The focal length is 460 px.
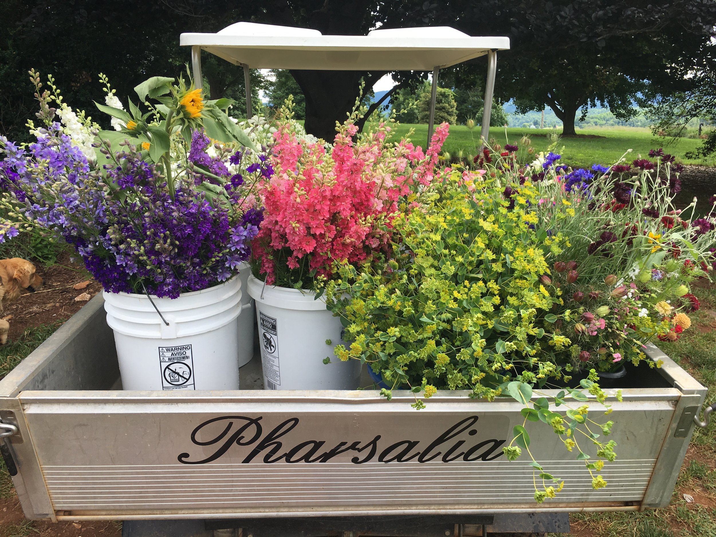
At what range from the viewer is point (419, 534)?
1375 mm

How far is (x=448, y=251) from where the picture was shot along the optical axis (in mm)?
1287

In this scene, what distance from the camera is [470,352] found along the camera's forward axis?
1114mm

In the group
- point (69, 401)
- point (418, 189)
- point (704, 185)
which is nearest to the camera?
point (69, 401)

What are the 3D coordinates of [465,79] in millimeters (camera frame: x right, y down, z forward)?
(1608, -2823, 6871)

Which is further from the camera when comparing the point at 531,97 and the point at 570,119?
the point at 570,119

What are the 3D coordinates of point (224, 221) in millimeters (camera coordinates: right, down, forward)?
(-357, -126, 1235)

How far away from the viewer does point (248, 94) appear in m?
2.89

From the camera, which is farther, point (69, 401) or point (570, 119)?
point (570, 119)

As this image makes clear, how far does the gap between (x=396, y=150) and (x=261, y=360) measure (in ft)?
3.06

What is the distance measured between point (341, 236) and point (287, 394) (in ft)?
1.62

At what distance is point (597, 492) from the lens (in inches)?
46.2

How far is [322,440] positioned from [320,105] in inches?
215

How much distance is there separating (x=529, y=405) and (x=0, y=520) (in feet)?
7.88

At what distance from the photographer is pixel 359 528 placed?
130 cm

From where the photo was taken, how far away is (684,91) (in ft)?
23.0

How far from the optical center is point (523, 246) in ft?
4.15

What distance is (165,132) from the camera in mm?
1133

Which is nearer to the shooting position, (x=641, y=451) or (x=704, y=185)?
(x=641, y=451)

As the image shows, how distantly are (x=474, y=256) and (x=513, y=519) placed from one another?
0.85 metres

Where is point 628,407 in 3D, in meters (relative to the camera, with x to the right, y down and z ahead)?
(0.64, 0.33, 1.09)

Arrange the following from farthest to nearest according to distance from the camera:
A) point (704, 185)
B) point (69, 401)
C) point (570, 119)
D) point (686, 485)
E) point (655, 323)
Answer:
1. point (570, 119)
2. point (704, 185)
3. point (686, 485)
4. point (655, 323)
5. point (69, 401)

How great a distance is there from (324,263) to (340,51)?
1.33 meters
